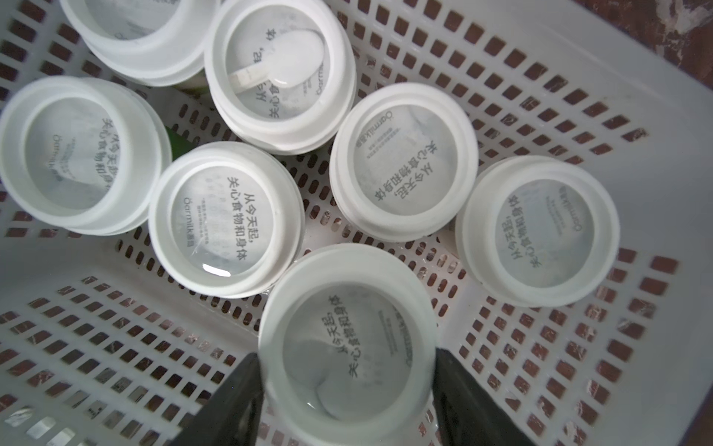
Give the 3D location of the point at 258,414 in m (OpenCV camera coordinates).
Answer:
(-0.031, 0.062, 0.085)

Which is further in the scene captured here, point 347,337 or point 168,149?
point 168,149

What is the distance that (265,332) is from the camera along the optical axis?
0.090 meters

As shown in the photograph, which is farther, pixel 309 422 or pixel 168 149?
pixel 168 149

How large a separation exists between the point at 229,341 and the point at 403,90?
0.661ft

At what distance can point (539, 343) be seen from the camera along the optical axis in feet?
0.473

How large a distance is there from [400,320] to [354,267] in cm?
2.5

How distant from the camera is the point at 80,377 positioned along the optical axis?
135 mm

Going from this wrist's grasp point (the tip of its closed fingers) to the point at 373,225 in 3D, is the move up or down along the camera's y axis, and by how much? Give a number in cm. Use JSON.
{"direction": "up", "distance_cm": 4.8}

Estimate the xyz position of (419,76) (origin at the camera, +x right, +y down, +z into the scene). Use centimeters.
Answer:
(3.9, -7.5, 14.2)

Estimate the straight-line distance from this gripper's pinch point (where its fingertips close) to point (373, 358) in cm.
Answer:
0.8

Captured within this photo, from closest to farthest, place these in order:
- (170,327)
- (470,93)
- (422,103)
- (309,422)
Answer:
1. (309,422)
2. (422,103)
3. (470,93)
4. (170,327)

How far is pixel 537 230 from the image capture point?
120mm

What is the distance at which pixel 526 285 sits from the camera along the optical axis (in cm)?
11.9

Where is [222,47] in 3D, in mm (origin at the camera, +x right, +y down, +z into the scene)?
(-58, -73, 114)

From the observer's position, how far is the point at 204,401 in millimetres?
158

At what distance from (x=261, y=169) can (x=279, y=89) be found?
0.037 meters

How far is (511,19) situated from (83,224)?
20.8 cm

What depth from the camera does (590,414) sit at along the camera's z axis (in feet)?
0.377

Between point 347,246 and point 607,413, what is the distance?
13.5cm

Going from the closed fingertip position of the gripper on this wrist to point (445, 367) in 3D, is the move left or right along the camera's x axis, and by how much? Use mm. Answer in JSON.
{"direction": "right", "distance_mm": 31}

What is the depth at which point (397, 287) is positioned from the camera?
0.091 m

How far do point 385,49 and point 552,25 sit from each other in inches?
2.89

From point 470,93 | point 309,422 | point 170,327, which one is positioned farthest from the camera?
point 170,327

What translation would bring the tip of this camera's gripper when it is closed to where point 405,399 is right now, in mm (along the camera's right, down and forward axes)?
(19, 9, -7)

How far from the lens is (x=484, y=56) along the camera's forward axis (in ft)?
0.380
